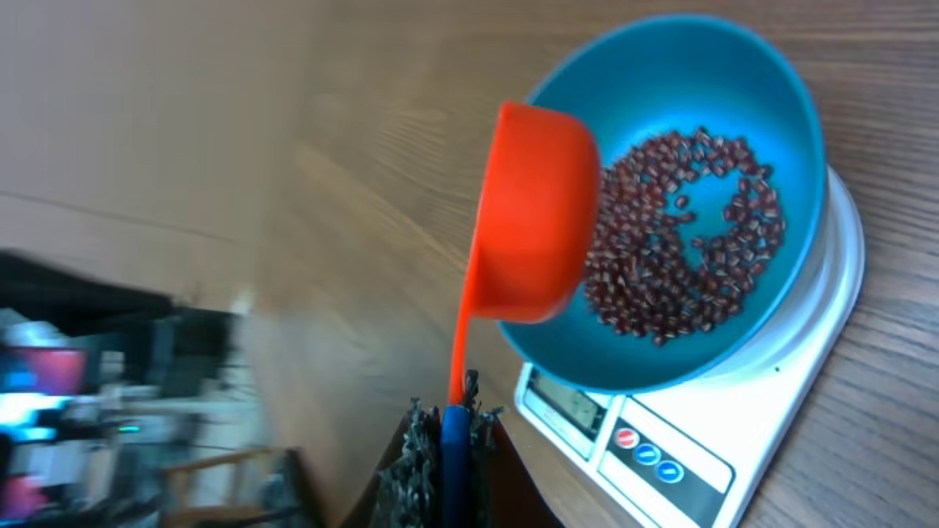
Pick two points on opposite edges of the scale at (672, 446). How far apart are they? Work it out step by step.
Physical size: about 17.2 cm
Edge pixels: (586, 473), (855, 299)
Apparent size = sqrt((855 - 586)^2 + (473 - 299)^2) = 320 px
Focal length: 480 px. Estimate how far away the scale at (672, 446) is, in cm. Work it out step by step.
Depth = focal length * physical size / apparent size = 480 * 17.2 / 320 = 25.8 cm
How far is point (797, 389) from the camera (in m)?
0.213
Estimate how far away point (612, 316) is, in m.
0.266
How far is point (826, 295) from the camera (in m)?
0.204
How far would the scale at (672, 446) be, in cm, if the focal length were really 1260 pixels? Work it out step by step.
Depth = focal length * physical size / apparent size = 1260 * 17.2 / 320 = 67.7 cm
